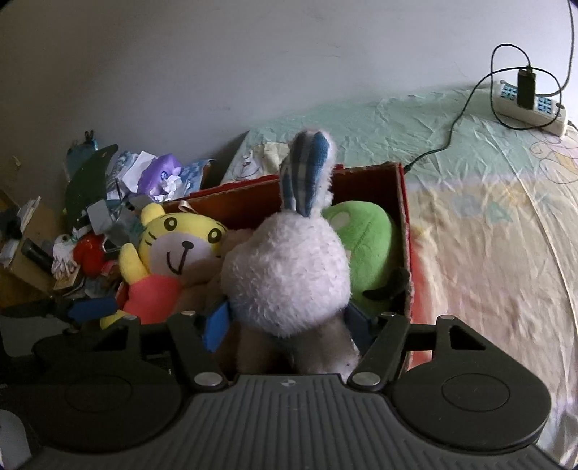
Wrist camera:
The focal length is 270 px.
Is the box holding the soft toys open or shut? Open at the top
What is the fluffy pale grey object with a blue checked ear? It is a plush stuffed animal that looks like a rabbit.
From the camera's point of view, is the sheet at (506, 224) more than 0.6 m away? No
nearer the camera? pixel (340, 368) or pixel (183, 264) pixel (340, 368)
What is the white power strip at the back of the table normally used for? It is used to supply electricity to several plugged-in devices.
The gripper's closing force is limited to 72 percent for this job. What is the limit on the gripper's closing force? 72 percent
